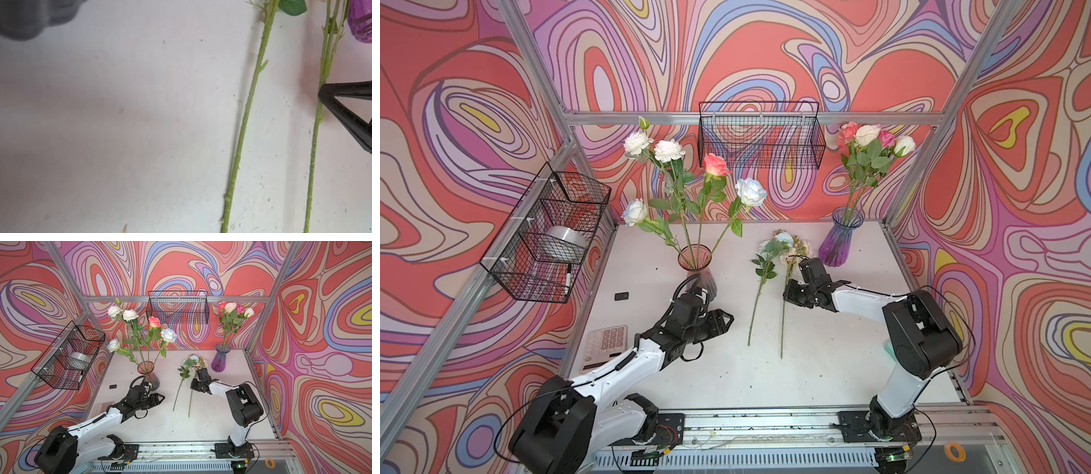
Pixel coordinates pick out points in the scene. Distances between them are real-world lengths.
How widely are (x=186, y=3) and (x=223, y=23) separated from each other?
3.9 centimetres

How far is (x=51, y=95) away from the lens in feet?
0.47

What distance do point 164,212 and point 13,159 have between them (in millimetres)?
89

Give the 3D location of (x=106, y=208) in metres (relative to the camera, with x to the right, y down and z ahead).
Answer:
(-0.047, 0.052, 0.148)

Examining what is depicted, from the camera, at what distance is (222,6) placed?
0.744 feet

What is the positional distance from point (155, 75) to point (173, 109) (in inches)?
0.98

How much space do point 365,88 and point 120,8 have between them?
23.3 centimetres

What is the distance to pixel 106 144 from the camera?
0.15 metres

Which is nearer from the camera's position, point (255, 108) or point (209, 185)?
point (209, 185)

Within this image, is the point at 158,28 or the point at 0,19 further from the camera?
the point at 158,28

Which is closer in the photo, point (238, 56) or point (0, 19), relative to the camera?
point (0, 19)

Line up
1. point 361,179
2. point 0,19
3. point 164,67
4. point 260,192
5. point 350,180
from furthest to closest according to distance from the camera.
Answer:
point 361,179, point 350,180, point 260,192, point 164,67, point 0,19

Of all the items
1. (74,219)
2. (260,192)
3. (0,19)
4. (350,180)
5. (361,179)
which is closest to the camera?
(0,19)

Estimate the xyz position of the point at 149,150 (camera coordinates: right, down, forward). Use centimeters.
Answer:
(-2.4, 2.3, 16.9)

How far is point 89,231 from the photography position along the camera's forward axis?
142mm

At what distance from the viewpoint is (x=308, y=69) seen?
30.2cm

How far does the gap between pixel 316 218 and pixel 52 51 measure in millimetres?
312

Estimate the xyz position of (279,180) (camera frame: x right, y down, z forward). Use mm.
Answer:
(102, 65, 243)

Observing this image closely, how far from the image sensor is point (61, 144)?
14.2cm

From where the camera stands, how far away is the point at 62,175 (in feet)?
0.46

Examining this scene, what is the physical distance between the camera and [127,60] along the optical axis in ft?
0.56

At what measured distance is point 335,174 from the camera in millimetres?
317

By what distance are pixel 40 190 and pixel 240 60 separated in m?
0.18
